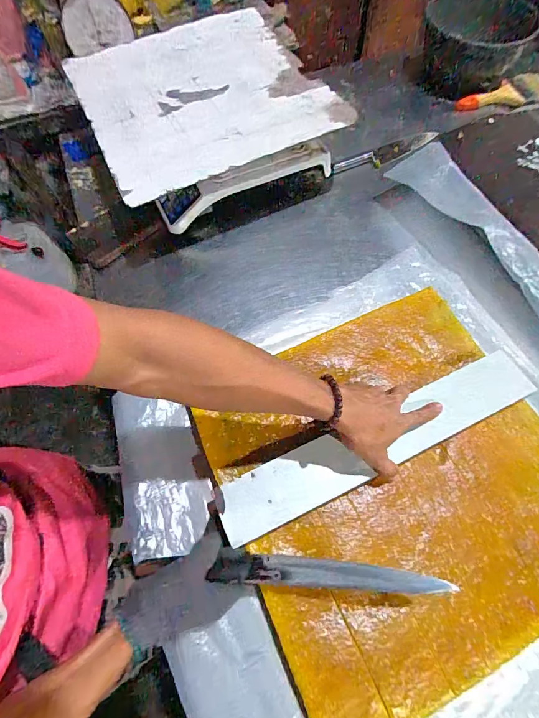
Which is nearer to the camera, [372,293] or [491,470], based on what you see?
[491,470]

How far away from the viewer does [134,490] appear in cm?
48.2

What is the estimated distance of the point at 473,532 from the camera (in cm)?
43.1

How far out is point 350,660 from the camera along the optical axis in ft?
1.238

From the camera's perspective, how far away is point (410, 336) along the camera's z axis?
550 millimetres

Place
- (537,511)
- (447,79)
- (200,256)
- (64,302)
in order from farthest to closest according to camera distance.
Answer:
(447,79)
(200,256)
(537,511)
(64,302)

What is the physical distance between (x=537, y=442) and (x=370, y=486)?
233 millimetres

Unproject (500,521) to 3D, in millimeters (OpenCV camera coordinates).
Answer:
(278, 195, 434)

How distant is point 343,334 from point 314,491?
236mm

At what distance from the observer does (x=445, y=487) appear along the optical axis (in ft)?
1.494

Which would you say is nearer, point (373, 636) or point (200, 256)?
point (373, 636)

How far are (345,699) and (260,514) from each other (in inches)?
7.55

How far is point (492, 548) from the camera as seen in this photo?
0.422 m

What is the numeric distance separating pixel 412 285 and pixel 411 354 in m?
0.148

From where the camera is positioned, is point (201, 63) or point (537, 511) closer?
point (537, 511)

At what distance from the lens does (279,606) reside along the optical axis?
0.400m

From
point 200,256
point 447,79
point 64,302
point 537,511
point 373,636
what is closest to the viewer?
point 64,302

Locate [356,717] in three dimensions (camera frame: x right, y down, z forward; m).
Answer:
(0.087, 0.355, 0.358)

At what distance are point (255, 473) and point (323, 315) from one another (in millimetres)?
285

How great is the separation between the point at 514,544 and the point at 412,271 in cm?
42.6

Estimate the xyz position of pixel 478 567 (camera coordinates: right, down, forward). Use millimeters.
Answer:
(239, 238, 414)

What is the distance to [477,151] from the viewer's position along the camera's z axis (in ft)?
2.533

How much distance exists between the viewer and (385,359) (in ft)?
1.755
